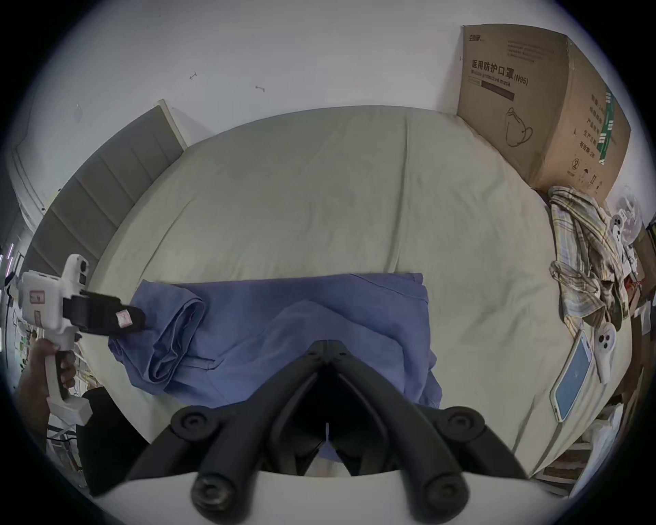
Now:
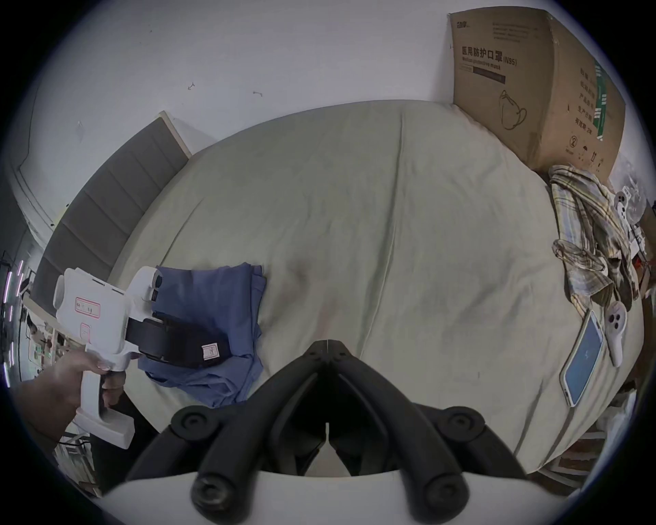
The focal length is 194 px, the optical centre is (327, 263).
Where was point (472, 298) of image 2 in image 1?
[474, 317]
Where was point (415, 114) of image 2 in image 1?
[420, 123]
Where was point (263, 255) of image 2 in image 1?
[264, 258]
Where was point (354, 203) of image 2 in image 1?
[358, 211]
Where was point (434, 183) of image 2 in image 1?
[439, 197]
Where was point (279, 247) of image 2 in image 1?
[278, 253]
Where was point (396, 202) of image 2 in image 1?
[401, 214]
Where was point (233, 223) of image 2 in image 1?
[228, 222]
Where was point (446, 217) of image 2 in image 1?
[450, 233]
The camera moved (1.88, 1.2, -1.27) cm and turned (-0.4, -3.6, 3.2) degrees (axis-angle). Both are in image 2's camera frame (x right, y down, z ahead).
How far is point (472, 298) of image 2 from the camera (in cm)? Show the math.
Same point in image 1: (474, 317)
Lens distortion: too large to triangulate
Depth by eye ≈ 18.4 cm
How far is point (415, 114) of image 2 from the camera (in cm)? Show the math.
Same point in image 1: (420, 123)
Lens distortion: too large to triangulate
Depth by eye ≈ 49.7 cm
